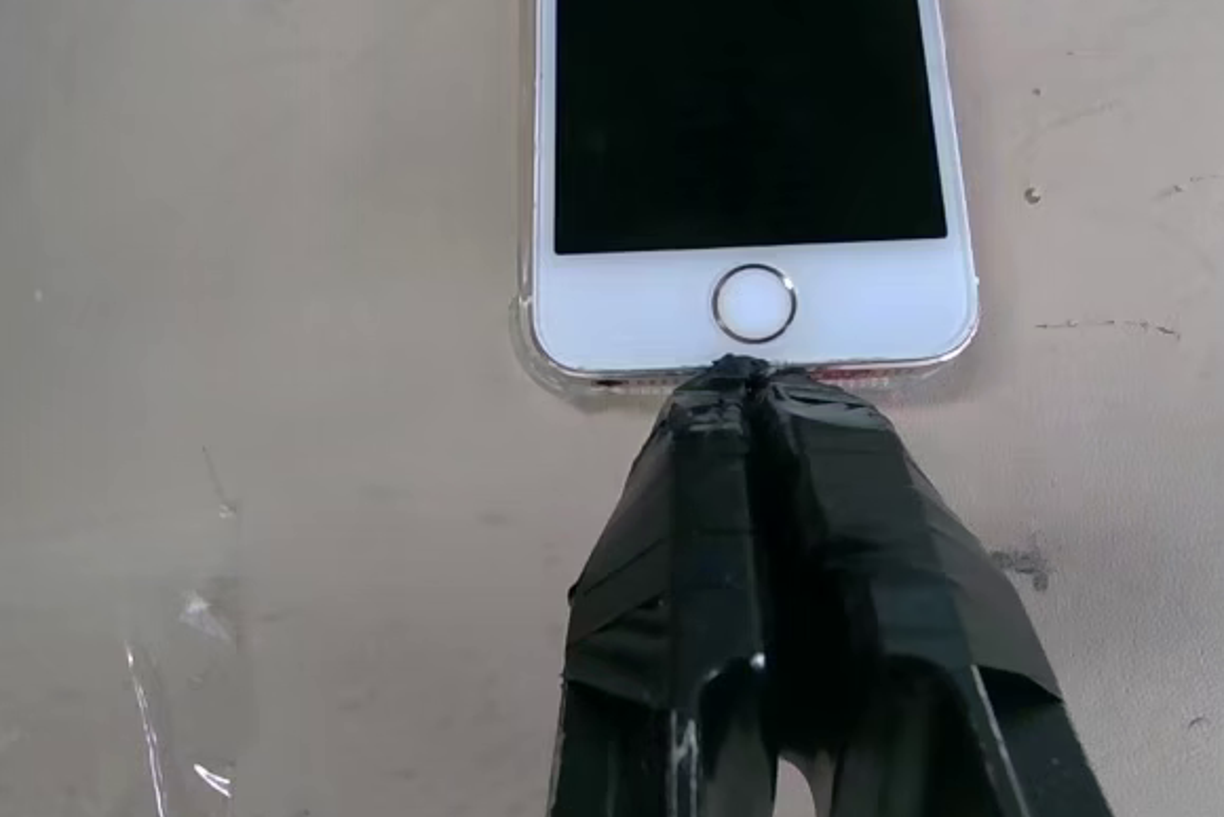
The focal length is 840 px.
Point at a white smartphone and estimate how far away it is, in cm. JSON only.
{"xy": [748, 188], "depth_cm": 11.7}
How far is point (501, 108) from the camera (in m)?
0.129
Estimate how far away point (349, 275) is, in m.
0.124
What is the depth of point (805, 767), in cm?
6.6
